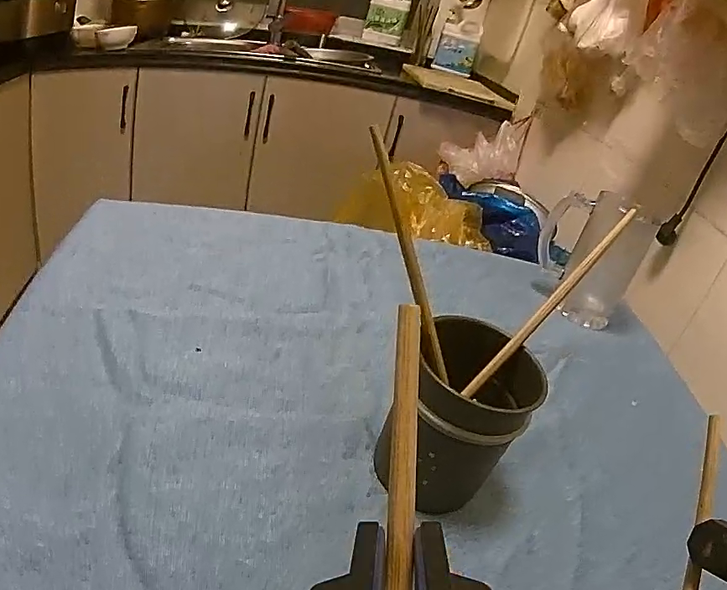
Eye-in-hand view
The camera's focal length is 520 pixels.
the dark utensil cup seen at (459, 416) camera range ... 25.5 centimeters.
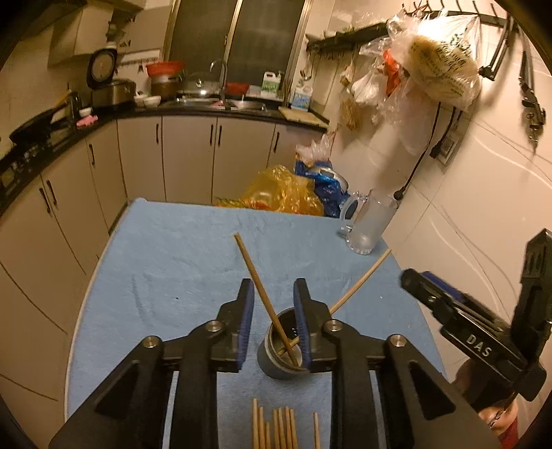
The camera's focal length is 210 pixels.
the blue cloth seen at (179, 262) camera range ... 36.9 centimeters.
